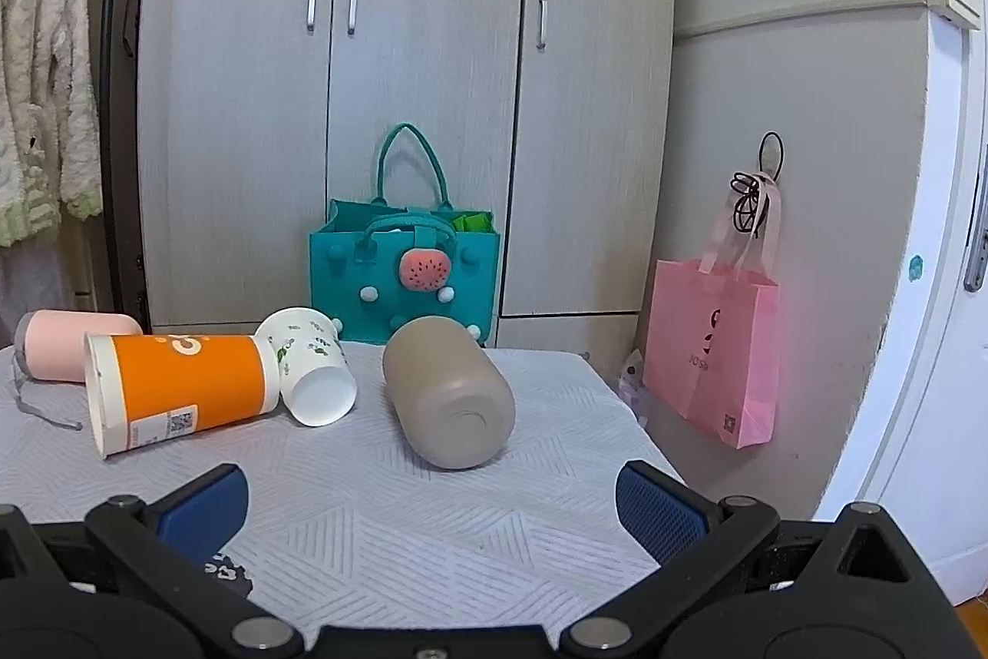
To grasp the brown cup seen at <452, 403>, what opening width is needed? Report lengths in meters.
Probably around 0.074 m.

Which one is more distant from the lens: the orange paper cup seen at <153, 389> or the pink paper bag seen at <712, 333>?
The more distant is the pink paper bag.

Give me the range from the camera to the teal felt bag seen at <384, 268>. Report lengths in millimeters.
It's roughly 899 mm from the lens.

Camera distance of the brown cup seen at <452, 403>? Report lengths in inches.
14.2 in, roughly.

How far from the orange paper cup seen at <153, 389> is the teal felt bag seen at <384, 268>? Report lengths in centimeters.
I get 58.1 cm.

